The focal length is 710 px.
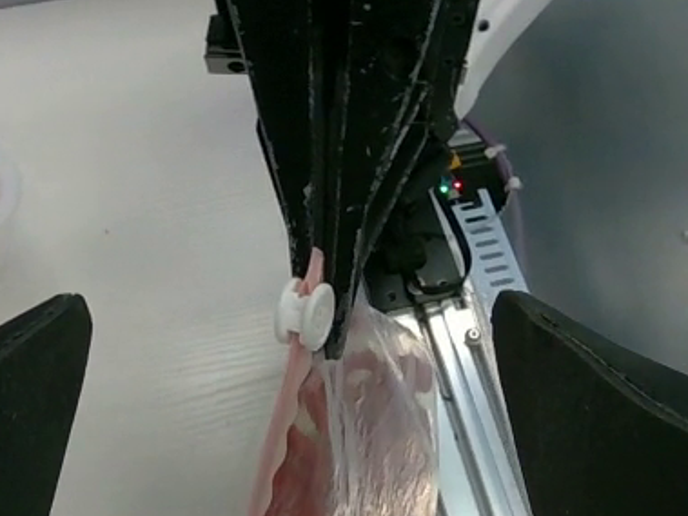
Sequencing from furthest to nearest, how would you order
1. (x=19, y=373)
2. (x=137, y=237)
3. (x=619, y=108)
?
(x=619, y=108) > (x=137, y=237) > (x=19, y=373)

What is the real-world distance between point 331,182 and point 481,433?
368 mm

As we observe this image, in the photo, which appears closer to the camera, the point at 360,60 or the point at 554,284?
the point at 360,60

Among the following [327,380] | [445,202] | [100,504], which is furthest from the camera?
[445,202]

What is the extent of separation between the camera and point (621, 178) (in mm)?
588

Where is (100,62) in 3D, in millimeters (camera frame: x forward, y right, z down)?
(595, -212, -170)

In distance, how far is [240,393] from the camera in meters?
0.491

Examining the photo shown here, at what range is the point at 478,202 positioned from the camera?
569mm

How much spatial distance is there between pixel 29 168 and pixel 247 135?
17.7cm

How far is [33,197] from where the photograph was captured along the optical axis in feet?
1.759

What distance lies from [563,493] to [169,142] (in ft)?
1.651

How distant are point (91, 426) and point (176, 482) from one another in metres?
0.070

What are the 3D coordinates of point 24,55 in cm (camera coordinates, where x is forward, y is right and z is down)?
(59.2, -28.1, -17.8)

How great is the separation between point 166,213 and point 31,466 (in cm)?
44.0

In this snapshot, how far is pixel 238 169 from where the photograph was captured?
22.16 inches

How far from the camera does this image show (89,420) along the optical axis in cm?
47.3

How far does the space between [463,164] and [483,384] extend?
6.99 inches

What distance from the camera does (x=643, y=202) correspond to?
1.906ft

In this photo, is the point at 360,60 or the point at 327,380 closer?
the point at 360,60

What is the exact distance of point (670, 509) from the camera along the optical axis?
0.274 ft

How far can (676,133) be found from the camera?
2.007 feet

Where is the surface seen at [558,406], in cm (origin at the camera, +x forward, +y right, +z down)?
(11.7, 3.4, 2.3)

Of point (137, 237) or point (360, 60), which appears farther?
point (137, 237)
